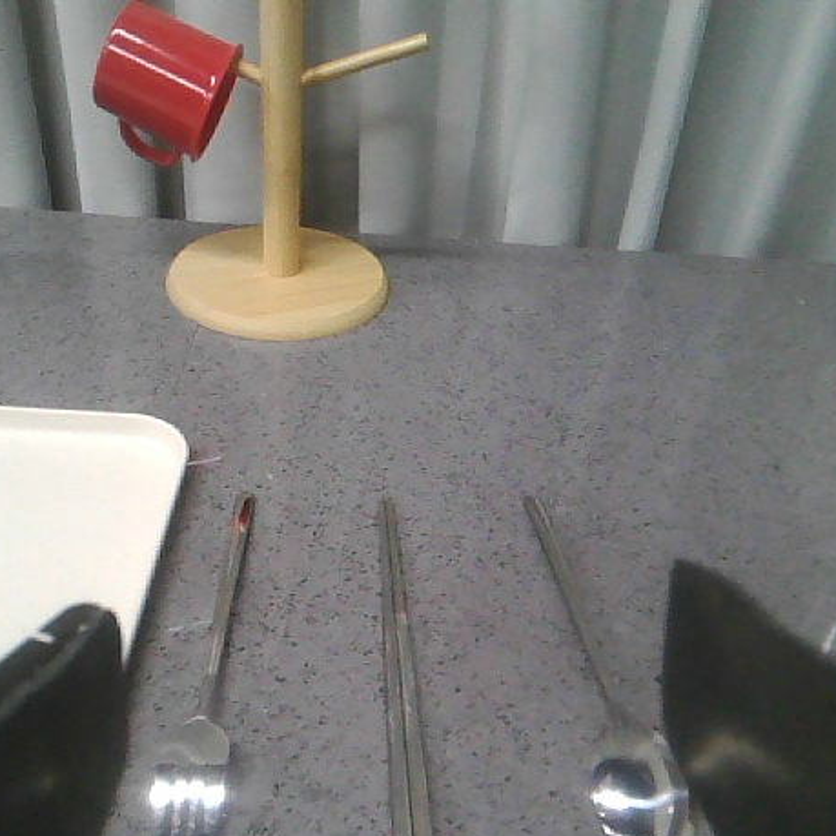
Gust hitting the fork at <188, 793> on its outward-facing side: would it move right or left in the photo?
right

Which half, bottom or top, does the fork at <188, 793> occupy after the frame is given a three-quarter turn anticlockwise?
top

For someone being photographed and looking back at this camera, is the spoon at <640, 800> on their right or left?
left

